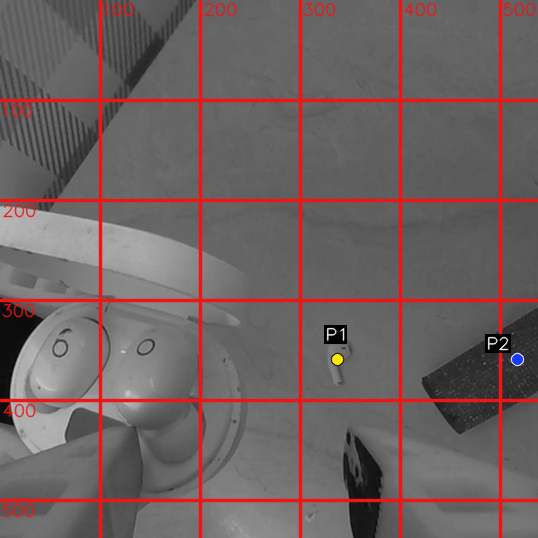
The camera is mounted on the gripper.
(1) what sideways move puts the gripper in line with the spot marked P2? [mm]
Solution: right: 159 millimeters
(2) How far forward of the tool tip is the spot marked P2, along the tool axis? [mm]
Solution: 143 millimeters
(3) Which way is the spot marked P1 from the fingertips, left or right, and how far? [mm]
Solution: right: 75 millimeters
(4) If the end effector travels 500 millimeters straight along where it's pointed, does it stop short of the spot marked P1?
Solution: no
